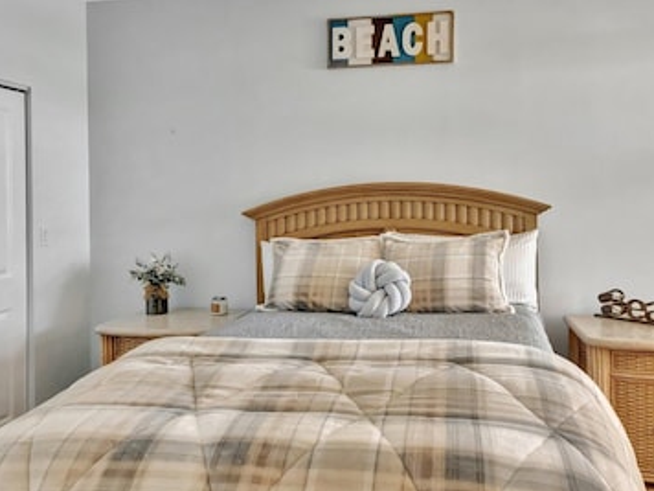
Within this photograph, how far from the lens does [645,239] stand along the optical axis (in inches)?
113

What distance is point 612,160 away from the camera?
2890 millimetres

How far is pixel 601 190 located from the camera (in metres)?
2.91

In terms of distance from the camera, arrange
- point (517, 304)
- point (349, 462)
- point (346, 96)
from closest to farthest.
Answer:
point (349, 462) < point (517, 304) < point (346, 96)

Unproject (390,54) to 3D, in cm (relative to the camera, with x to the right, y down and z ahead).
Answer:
(36, -107, 314)

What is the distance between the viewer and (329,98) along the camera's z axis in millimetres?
3283

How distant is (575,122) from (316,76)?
1459mm

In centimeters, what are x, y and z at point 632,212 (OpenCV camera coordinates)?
(159, -17, 288)

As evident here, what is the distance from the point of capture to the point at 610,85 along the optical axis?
2867mm

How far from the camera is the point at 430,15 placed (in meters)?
3.07

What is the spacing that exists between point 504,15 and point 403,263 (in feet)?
4.87

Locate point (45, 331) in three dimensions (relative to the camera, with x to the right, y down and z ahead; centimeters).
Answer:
(-160, 48, 346)

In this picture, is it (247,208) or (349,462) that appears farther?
(247,208)

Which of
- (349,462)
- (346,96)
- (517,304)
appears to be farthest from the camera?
(346,96)

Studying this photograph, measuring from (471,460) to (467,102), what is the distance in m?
2.37

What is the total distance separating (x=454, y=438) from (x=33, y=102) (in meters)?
3.06

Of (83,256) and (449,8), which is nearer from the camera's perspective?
(449,8)

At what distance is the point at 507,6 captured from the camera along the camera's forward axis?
117 inches

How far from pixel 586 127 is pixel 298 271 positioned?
1682 mm

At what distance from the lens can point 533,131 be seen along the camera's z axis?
118 inches

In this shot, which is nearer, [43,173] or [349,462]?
[349,462]

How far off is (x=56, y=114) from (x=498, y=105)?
2.53 meters

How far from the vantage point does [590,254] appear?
2944 mm
